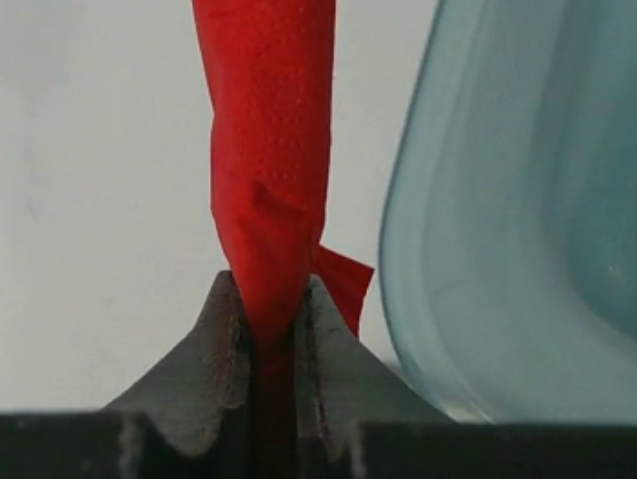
> depth from camera for the surface at (334, 392)
Give it in inches. Roughly is fine. Don't use digits.
three inches
> depth from camera for the surface at (614, 396)
Give it in inches. Roughly is fine. Don't use digits.
eleven inches
> Quick one: how much further out is the surface at (383, 338) than the surface at (567, 409) (inches)? Roughly is fine. Don't use digits.
two inches
> In the actual world, the surface at (614, 396) is how far from the surface at (583, 340) (inches)? Roughly is fine. Don't use digits.
one inch
> distance from camera to the surface at (434, 229) (inches)? Roughly is fine. Don't use digits.
thirteen inches
> The surface at (492, 80) is how far from the camera (inches)? Roughly is fine. Don't use digits.
twelve inches
> The surface at (583, 340) is less than 6 inches from camera, true?
no
> Report the point-to-point distance between the surface at (567, 409) and the surface at (383, 338). Give it in inches. Roughly is fine. Don't use digits.
three inches
